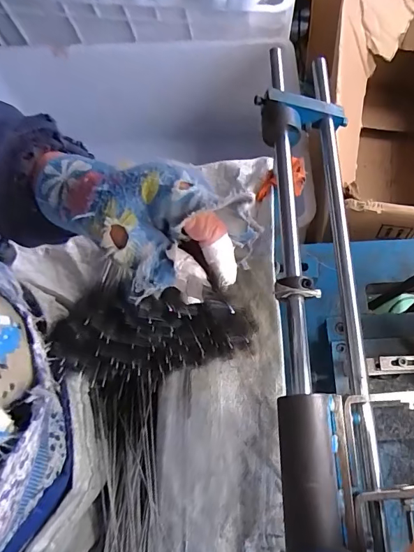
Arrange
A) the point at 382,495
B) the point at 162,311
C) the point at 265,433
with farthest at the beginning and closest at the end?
1. the point at 265,433
2. the point at 162,311
3. the point at 382,495

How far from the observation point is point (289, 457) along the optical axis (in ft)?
0.919

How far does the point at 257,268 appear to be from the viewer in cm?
45.2

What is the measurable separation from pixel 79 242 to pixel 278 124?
259 mm

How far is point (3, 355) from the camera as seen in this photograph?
245mm

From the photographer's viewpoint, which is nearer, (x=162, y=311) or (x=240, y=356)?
(x=162, y=311)

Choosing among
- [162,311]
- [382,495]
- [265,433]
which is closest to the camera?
[382,495]

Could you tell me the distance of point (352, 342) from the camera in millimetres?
325

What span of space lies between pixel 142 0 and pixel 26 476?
0.804 m

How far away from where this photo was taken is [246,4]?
738 millimetres

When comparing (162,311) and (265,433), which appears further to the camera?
(265,433)

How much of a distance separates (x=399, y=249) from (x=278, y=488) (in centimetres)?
29.5

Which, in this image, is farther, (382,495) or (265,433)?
(265,433)

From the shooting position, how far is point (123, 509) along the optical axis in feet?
1.296

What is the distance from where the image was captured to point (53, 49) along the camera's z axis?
89.6 cm

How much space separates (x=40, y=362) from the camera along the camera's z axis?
0.253 meters

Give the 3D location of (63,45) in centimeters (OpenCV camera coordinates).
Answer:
(-25.9, -45.3, 91.4)

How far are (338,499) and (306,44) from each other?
62.60 inches

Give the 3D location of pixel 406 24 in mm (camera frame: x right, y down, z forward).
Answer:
(382, -466, 713)

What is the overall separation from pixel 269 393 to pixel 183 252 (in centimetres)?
22.3

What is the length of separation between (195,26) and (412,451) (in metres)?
0.813

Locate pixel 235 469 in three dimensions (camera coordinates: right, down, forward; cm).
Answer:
(3.5, 19.4, 39.5)

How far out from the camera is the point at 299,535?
0.255m
